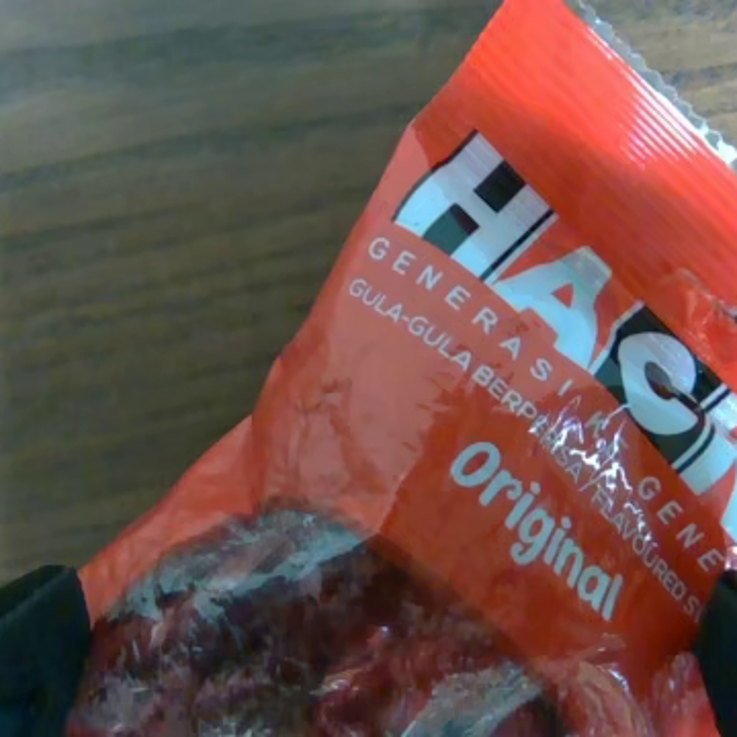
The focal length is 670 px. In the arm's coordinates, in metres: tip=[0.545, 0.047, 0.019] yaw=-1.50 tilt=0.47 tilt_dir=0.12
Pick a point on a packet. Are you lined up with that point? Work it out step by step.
Packet: at (602, 406)
Going straight down, the gripper lands at: (381, 604)
Offset right in the image ≈ 0.029 m
Offset up in the image ≈ 0.029 m
Image right, in the arm's axes = (cos(yaw), sin(yaw)) = (cos(-1.50), sin(-1.50)) = (0.071, -0.997)
Image up, in the arm's axes = (-sin(yaw), cos(yaw)) = (0.997, 0.071)
Move = offset right × image right + offset up × image up = 0.029 × (0.071, -0.997) + 0.029 × (0.997, 0.071) = (0.031, -0.027) m
New position = tip + move = (0.545, 0.047) + (0.031, -0.027) = (0.576, 0.020) m
Length of the move = √(0.031² + (-0.027)²) = 0.041 m
Lined up (within 0.02 m)? 0.041 ≥ 0.02, so no
